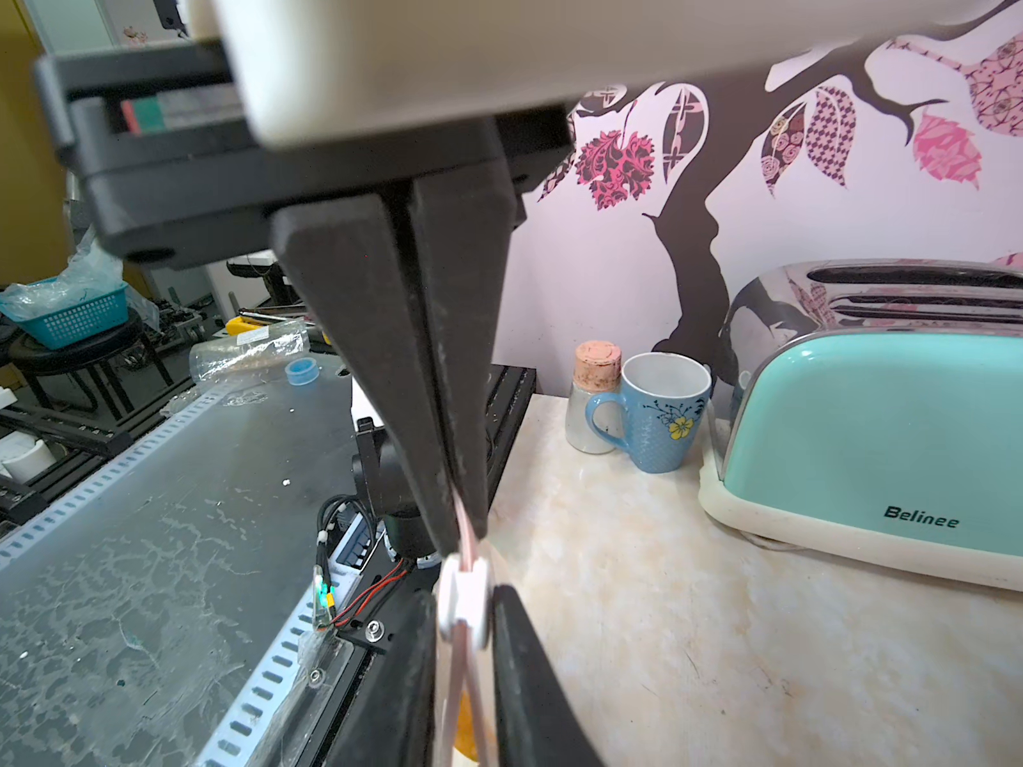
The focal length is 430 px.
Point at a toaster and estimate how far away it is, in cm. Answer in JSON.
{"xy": [898, 445], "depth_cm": 31.0}
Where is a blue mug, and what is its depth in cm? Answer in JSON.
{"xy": [664, 381], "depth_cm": 45.0}
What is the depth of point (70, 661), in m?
0.36
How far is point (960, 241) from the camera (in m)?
0.42
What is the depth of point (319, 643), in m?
0.35
